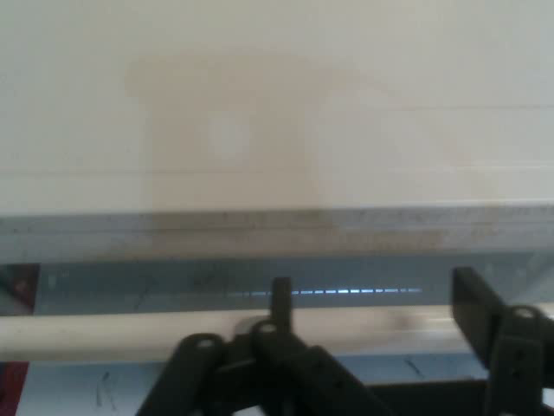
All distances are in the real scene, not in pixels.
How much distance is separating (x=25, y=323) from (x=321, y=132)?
0.492ft

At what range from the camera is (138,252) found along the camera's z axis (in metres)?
0.253

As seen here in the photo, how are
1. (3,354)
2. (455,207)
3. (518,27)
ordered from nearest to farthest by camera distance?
1. (3,354)
2. (455,207)
3. (518,27)

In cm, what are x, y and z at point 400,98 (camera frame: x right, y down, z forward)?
(6.0, -5.3, 25.6)

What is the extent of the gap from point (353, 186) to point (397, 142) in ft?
0.104

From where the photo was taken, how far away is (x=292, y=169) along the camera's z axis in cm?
24.0

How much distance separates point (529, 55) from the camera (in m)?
0.269

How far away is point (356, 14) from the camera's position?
10.98 inches

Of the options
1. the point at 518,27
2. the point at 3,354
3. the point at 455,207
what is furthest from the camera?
the point at 518,27

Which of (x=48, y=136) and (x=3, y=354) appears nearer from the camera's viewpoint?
(x=3, y=354)

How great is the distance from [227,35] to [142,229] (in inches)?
4.31

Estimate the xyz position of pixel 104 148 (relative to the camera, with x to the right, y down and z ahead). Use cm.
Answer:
(-8.0, -2.7, 24.3)

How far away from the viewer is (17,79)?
0.258 metres

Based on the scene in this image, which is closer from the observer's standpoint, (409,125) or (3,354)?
(3,354)

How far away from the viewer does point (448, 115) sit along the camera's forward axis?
253 millimetres

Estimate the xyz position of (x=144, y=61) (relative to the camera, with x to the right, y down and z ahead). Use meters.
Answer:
(-0.067, -0.073, 0.264)

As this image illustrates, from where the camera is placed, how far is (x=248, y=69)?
0.862 ft

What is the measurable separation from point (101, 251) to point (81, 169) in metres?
0.041

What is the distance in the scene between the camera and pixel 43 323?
208 millimetres

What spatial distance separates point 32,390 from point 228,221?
0.345 metres

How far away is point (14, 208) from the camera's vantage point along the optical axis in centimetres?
23.0

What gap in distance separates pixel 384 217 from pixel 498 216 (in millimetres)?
52
